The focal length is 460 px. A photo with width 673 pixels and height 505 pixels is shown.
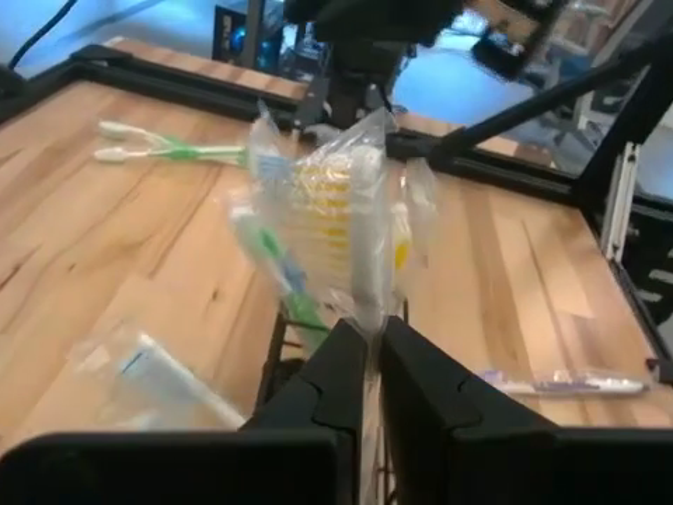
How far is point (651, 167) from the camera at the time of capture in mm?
3136

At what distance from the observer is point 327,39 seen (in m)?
0.22

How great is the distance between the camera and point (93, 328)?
32.9 cm

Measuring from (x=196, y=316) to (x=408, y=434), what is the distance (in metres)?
0.31

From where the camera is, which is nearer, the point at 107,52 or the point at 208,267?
the point at 208,267

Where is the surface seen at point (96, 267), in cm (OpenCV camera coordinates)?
(-20.0, 1.2, 37.4)

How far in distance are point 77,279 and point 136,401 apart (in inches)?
4.95

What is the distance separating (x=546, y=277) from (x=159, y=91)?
550mm

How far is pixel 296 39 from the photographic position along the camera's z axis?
267.6cm

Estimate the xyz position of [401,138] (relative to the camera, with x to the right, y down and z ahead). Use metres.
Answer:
(0.092, -0.162, 0.645)

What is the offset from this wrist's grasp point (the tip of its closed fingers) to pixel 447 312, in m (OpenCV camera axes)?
(0.096, 0.036, 0.318)

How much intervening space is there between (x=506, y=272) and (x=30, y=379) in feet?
1.45

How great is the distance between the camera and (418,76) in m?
3.29

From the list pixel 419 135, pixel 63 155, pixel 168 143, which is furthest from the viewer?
pixel 419 135

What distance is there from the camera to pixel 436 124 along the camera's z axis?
75.1 cm

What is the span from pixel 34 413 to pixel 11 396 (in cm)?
2.0

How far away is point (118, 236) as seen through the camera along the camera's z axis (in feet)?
1.33

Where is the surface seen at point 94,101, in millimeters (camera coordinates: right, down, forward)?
(-311, -194, 578)

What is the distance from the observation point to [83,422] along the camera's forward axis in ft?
0.91

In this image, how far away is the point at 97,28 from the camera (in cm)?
300.5

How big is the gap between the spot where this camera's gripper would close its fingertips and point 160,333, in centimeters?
27.2

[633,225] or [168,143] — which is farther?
[633,225]

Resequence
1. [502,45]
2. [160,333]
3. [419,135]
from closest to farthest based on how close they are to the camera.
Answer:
[502,45] → [160,333] → [419,135]

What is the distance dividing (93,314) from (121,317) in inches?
0.80

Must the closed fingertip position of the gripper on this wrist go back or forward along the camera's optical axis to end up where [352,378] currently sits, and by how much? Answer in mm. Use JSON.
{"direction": "back", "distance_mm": 37}

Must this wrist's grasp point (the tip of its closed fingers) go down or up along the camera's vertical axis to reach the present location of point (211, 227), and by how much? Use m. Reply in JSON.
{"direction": "up", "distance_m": 0.044}

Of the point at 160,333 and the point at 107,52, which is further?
the point at 107,52
